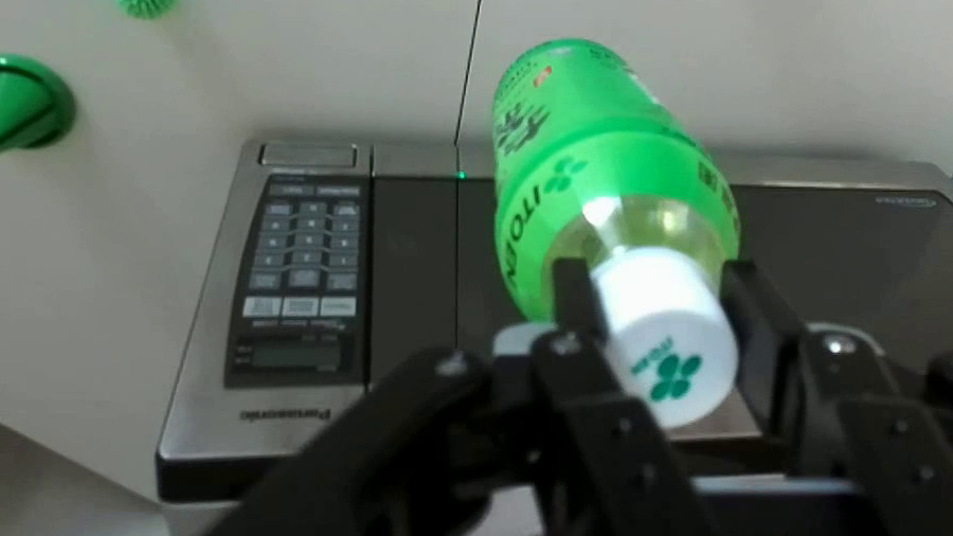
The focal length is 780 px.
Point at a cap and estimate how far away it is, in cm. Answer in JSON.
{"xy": [670, 337], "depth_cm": 15.6}
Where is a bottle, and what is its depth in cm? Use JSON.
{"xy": [614, 194], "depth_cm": 18.3}
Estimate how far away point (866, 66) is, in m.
0.608
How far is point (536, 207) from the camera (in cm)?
19.3
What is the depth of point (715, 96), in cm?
60.7
